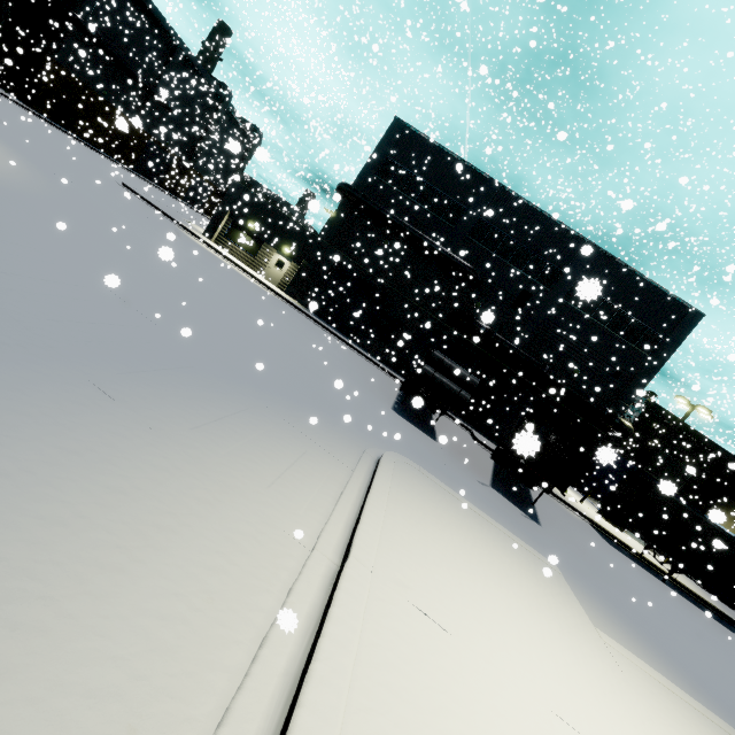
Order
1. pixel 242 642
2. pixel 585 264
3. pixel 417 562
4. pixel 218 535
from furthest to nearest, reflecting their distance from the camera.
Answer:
pixel 585 264 → pixel 417 562 → pixel 218 535 → pixel 242 642

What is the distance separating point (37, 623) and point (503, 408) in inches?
1076

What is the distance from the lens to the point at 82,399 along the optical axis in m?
4.48

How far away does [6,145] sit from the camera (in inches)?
583

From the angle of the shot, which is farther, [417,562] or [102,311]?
[102,311]

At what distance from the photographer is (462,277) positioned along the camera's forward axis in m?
26.4

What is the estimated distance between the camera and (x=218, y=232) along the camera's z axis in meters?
28.8

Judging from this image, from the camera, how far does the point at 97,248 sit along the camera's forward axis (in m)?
10.2

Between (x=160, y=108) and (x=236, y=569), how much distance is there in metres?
59.6

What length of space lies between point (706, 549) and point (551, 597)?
18.6 metres

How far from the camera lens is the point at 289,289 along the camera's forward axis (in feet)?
92.0

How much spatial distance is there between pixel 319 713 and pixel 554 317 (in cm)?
2736

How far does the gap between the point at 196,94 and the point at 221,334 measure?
5572 cm

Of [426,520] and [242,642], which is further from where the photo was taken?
[426,520]

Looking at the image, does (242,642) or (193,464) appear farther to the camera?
(193,464)

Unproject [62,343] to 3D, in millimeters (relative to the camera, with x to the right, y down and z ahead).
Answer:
(-4346, -336, 5238)

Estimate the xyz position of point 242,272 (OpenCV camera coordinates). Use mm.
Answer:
(-8704, -6619, 25672)

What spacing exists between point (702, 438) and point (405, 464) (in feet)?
125

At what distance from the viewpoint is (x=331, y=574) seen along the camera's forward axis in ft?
14.3

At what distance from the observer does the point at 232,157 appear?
2411 inches

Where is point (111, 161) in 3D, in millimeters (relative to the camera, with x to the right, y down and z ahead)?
(-28942, -23349, 41625)

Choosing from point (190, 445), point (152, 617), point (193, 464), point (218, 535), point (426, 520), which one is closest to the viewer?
point (152, 617)

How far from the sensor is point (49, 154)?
64.0ft
